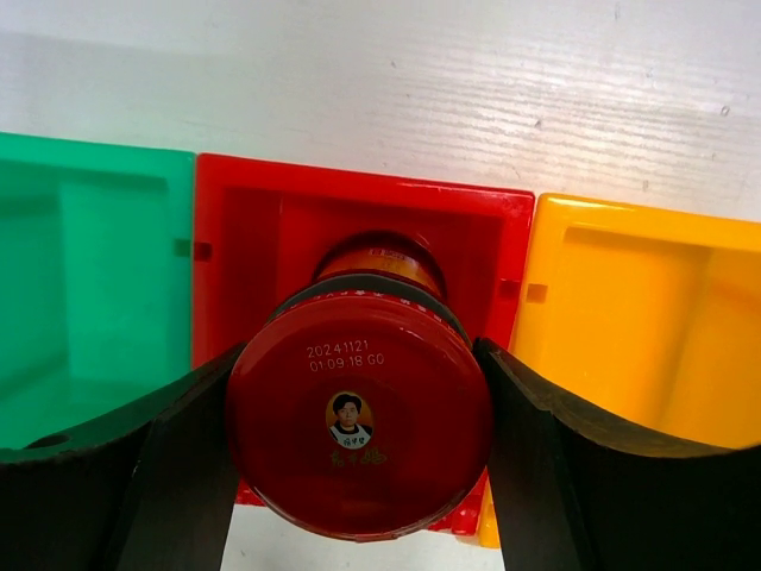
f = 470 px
would 4.6cm of forward travel leave the gripper short of the green bin at (71, 155)
True or false?
True.
Which way should the end effector shift to line up with the red bin at (238, 190), left or right?
left
how far do the fingers have to go forward to get to the yellow bin at (642, 214)
I need it in centimetres. Just the number.
3.9
pointing line of jaws within 4cm of the yellow bin at (642, 214)
True or false?
False.
How far forward is the red bin at (238, 190), measured from the fingertips along where the gripper points? I need it in centimetres. Just the number.
5.5
How much space is there between your fingertips and the red-capped jar at (359, 428)? I need it in centimetres. Just the number.
4.6
what's the side-to-side gap from the fingers to the green bin at (71, 155)
I need it in centimetres.
left: 10.8
